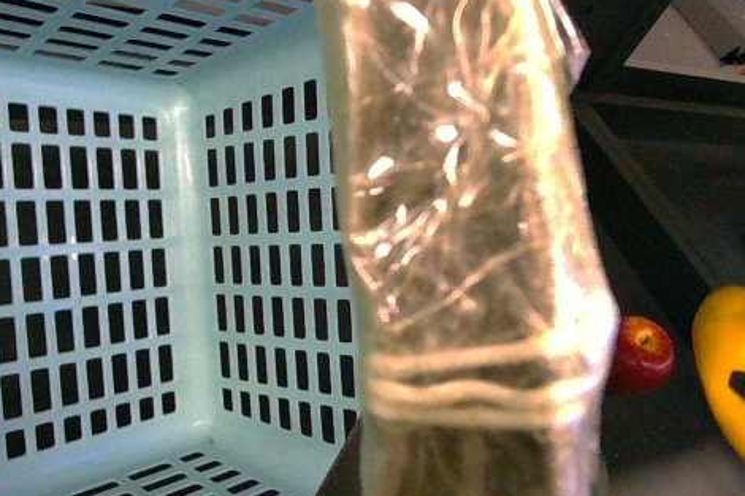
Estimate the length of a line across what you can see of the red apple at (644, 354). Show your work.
Real span ≈ 7.9 cm
Opposite edges: (635, 393), (652, 320)
Span in the image = √((652 − 635)² + (393 − 320)²) = 75 px
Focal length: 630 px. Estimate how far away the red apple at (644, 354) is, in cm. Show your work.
Depth = focal length × real span ÷ span in the image = 630 × 7.9 ÷ 75 = 66.4 cm
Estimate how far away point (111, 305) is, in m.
0.311
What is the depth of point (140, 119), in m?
0.318
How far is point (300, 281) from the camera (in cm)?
28.6
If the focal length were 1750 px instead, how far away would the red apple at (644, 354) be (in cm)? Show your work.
Depth = focal length × real span ÷ span in the image = 1750 × 7.9 ÷ 75 = 184.3 cm
